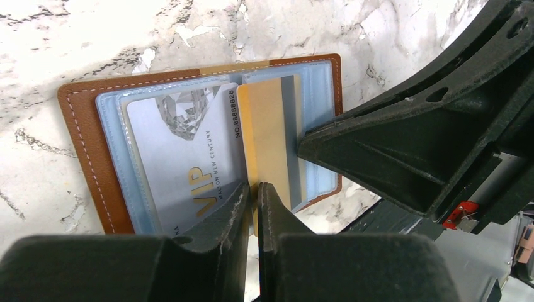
With the camera turning leftward, would whatever is at the centre of the current view leave the shot later or earlier than the card holder @ [99, 126]?
earlier
To centre the pale VIP card @ [186, 126], which direction would be productive to pan, left or right?
left
With pixel x increasing to the right, is the pale VIP card @ [186, 126]'s x-coordinate minus the image centre's x negative or positive?
negative
